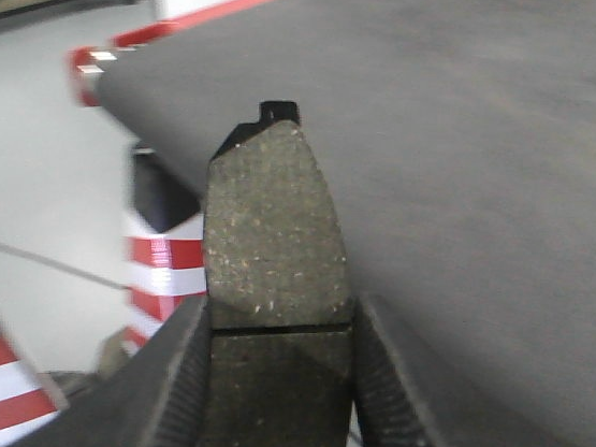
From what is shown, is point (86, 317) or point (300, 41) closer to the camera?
point (300, 41)

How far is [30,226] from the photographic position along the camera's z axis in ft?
5.241

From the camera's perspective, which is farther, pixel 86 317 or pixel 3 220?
pixel 3 220

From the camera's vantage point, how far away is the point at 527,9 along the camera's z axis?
0.918 meters

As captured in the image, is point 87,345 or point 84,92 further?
point 87,345

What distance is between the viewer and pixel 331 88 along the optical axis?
27.96 inches

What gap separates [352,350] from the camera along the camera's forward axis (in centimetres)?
12.0

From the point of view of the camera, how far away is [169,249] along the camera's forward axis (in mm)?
905

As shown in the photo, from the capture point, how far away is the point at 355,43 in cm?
80.4

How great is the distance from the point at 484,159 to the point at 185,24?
0.521m

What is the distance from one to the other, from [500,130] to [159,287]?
2.046 feet

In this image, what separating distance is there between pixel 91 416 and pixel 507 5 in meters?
1.021

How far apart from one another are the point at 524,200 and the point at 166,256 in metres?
0.584

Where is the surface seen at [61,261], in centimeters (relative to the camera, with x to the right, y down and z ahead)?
(-67.1, 10.9, 150.2)

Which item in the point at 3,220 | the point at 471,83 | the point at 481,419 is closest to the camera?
the point at 481,419

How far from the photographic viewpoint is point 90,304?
1404mm

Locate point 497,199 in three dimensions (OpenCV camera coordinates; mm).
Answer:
(207, -25, 560)

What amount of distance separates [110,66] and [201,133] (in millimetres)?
231

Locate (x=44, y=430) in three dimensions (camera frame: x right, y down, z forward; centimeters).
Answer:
(-3.6, 2.9, 7.6)

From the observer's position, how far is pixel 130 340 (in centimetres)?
116.1

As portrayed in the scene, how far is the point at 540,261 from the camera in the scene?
0.502 meters

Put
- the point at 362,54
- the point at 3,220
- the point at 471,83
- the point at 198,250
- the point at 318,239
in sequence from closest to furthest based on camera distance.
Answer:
1. the point at 318,239
2. the point at 471,83
3. the point at 362,54
4. the point at 198,250
5. the point at 3,220

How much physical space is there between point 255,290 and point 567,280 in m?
0.439
